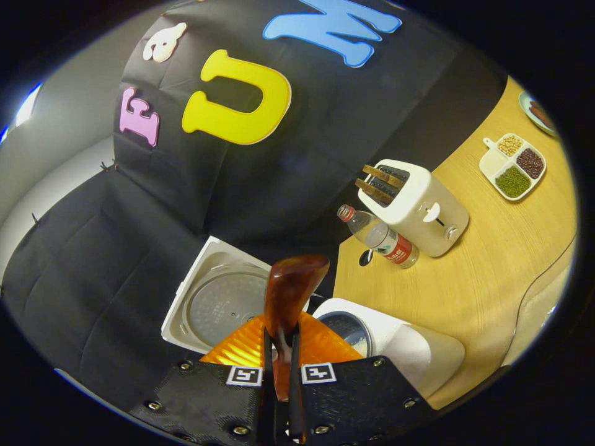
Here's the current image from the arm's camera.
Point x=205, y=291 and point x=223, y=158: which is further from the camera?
Point x=223, y=158
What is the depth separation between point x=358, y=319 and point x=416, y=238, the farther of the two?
2.8 inches
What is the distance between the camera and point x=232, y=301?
11.8 inches
